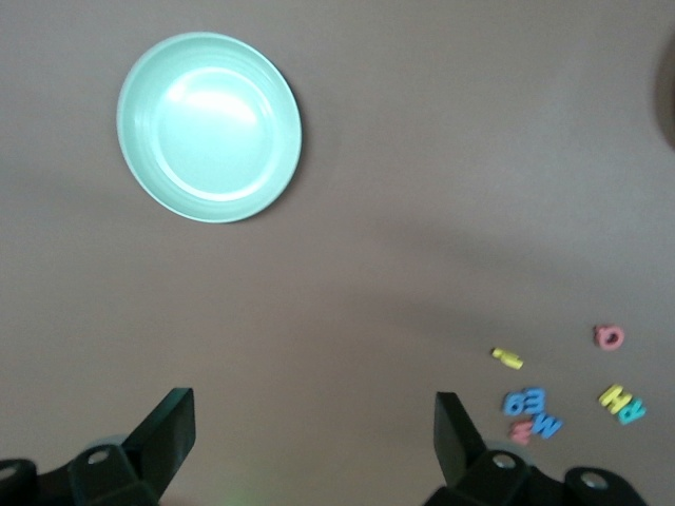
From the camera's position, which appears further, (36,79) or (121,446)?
(36,79)

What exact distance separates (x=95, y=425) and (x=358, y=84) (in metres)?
0.573

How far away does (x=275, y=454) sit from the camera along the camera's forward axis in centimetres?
58.3

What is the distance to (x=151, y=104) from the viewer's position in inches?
17.85

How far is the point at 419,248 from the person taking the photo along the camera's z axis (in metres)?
0.510

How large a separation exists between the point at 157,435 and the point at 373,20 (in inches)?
18.09

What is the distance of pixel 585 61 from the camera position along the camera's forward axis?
45.9 cm

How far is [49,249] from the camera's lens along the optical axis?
503 mm

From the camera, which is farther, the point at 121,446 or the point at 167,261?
the point at 167,261

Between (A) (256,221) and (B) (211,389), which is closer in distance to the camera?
(A) (256,221)

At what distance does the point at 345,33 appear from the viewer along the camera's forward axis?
447 mm

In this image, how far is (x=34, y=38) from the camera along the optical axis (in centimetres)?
44.4

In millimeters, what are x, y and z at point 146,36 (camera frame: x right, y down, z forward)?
(-214, -243, 445)

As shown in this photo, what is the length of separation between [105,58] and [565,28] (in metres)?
0.512

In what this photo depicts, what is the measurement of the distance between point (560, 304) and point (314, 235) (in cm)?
33.3

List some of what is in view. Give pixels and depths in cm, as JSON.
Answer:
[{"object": "green plate", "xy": [209, 127], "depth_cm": 46.5}]

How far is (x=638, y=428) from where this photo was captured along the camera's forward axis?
0.583 meters

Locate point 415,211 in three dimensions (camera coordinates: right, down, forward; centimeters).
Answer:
(9.0, -5.6, 49.8)
